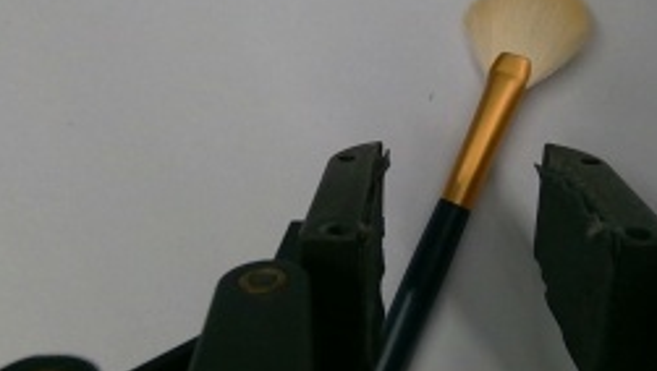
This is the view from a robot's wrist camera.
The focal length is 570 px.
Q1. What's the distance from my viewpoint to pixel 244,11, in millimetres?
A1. approx. 145 millimetres

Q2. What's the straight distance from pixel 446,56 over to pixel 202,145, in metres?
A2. approx. 0.062 metres

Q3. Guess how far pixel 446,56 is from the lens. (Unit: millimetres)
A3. approx. 129 millimetres

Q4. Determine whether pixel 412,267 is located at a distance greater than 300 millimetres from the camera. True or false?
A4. false

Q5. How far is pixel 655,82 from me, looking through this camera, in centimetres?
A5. approx. 11.5 centimetres

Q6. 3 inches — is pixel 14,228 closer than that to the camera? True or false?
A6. false

